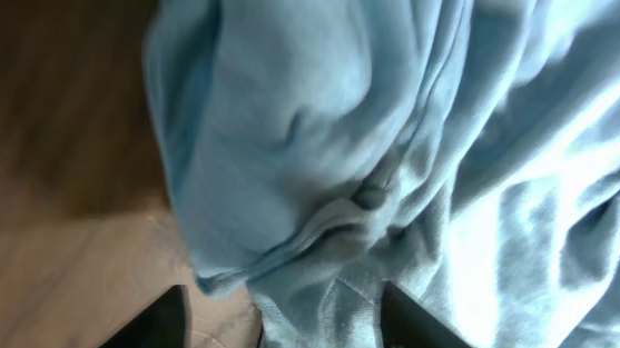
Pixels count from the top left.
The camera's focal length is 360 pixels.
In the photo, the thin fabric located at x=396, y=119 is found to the right of the gripper.
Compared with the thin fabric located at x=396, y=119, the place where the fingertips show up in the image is lower.
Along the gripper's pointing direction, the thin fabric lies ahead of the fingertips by 0.04 m.
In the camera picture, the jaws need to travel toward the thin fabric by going up.
